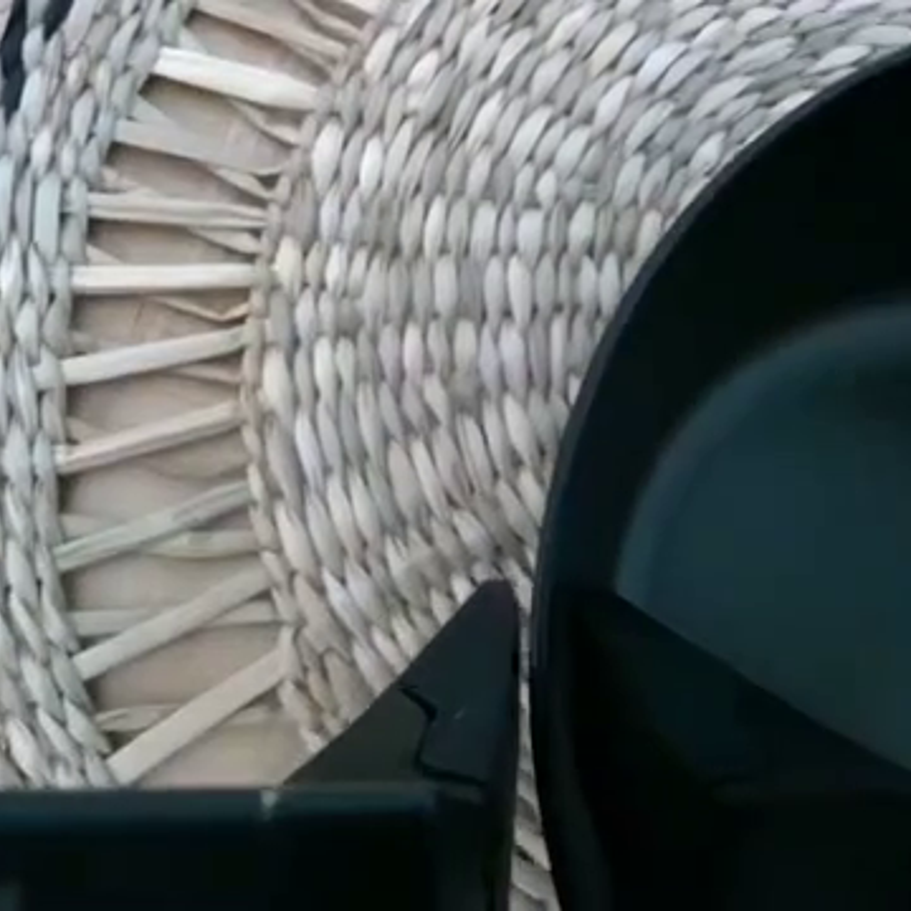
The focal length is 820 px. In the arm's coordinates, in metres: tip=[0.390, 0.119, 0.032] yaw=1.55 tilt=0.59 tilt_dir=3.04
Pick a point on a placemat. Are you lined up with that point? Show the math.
Placemat: pixel (148, 380)
Where the gripper would land: (507, 621)
Offset right in the image ≈ -0.064 m
Offset up in the image ≈ 0.043 m
Image right, in the arm's axes = (cos(yaw), sin(yaw)) = (cos(1.55), sin(1.55)) = (0.021, 1.000)
Image up, in the arm's axes = (-sin(yaw), cos(yaw)) = (-1.000, 0.021)
Move = offset right * image right + offset up * image up = -0.064 * (0.021, 1.000) + 0.043 * (-1.000, 0.021) = (-0.044, -0.063) m
Goal = tip + move = (0.390, 0.119) + (-0.044, -0.063) = (0.346, 0.056) m
Length of the move = sqrt((-0.044)^2 + (-0.063)^2) = 0.077 m
Lined up (within 0.02 m)? 0.077 >= 0.02, so no
